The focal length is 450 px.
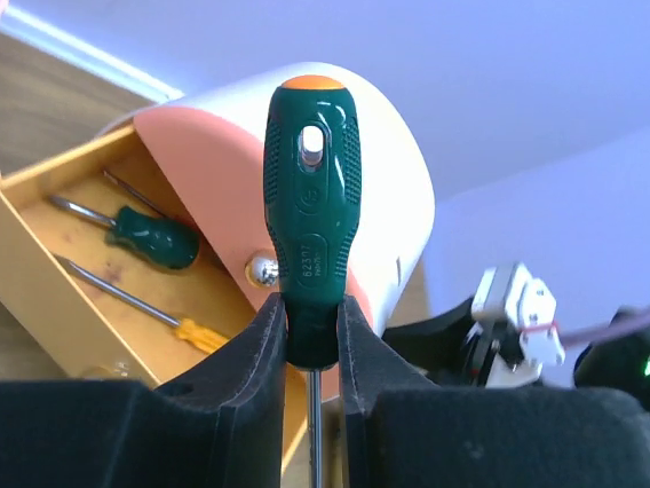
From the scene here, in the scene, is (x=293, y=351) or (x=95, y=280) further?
(x=95, y=280)

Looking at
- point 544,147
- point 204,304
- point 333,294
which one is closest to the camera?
point 333,294

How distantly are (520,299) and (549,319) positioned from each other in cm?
2.2

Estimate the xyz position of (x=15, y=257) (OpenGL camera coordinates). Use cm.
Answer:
(-15.3, -0.7, -22.2)

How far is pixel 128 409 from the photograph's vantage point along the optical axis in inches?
1.45

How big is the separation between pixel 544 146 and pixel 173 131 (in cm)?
66.3

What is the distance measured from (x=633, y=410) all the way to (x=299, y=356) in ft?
0.35

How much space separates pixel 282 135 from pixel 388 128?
0.25 metres

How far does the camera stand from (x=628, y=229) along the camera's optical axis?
2.229 feet

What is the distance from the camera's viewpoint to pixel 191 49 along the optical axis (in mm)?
466

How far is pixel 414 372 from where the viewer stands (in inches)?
3.35

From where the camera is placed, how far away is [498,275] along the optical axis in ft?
0.90

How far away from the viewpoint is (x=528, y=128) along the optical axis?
0.67 meters

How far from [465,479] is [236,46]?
0.50 m

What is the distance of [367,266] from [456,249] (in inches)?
25.52

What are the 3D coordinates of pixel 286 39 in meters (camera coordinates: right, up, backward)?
(-0.040, 0.212, -0.466)

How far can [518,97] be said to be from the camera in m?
0.60

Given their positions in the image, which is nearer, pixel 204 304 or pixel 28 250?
pixel 28 250

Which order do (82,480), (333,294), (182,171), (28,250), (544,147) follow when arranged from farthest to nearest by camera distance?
(544,147) > (182,171) > (28,250) > (333,294) > (82,480)

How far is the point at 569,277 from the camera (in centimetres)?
72.1

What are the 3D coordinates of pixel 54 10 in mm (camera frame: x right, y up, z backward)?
(-243, 209, -407)

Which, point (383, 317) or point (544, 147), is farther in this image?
point (544, 147)

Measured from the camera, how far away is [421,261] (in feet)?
2.92
